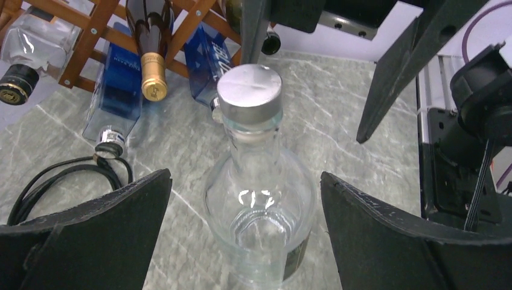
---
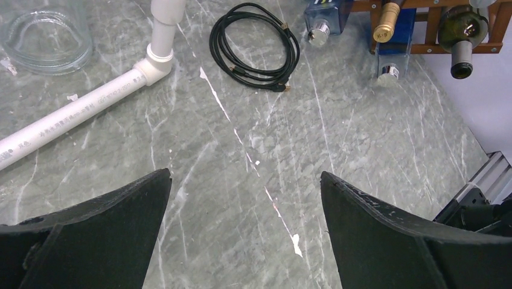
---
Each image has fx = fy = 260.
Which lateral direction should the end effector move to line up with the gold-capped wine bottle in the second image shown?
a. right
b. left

a.

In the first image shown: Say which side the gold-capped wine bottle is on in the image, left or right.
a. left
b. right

a.

